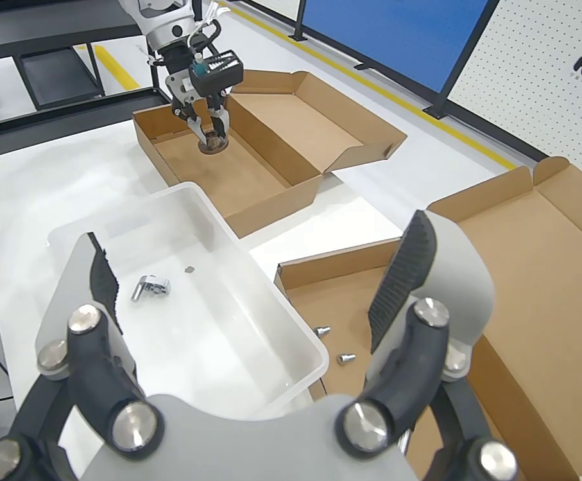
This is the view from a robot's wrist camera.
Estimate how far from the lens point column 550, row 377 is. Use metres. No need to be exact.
0.37m
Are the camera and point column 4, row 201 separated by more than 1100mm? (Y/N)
N
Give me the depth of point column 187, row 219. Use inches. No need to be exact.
18in
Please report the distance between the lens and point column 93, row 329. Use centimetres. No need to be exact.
7cm
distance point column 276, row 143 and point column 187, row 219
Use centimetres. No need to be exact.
24cm
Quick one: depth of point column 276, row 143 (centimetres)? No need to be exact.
58cm
